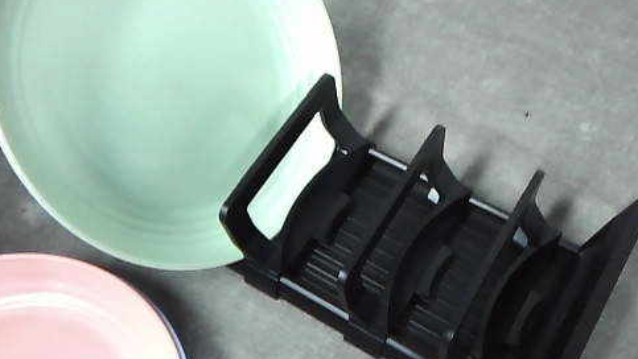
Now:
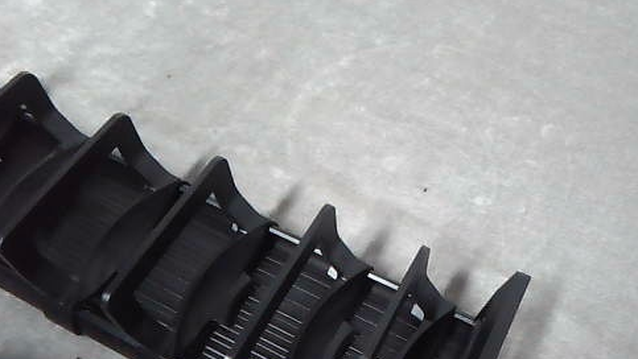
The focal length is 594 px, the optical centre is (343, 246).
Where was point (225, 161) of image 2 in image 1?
[332, 79]
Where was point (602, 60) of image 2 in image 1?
out of view
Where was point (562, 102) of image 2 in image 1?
out of view
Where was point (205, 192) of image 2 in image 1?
[312, 110]
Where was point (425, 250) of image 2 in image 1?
[540, 175]
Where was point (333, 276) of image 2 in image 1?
[434, 200]
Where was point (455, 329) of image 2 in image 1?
[556, 257]
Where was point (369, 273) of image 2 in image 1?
[470, 198]
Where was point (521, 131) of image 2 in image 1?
[631, 54]
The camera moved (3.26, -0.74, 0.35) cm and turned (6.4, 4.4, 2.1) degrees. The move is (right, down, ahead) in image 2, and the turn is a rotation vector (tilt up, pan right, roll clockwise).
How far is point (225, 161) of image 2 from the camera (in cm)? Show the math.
Match in image 1: (332, 79)
Lens distortion: small
Without the rotation = (332, 79) rotated by (-6.4, -4.4, -2.1) degrees = (282, 149)
Shift in x = 282 - 225 = 57 px
Pixels from centre = 282 - 343 = -61 px
Depth = (focal length * move right - pixels from centre * move ahead) / shift = (594 * 3.26 - (-61) * 0.35) / 57 = (1936.44 - (-21.35)) / 57 = 1957.79 / 57 = 34.3 cm
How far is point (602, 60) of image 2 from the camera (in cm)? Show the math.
Match in image 1: out of view, so can't triangulate
Depth ≈ 48.3 cm
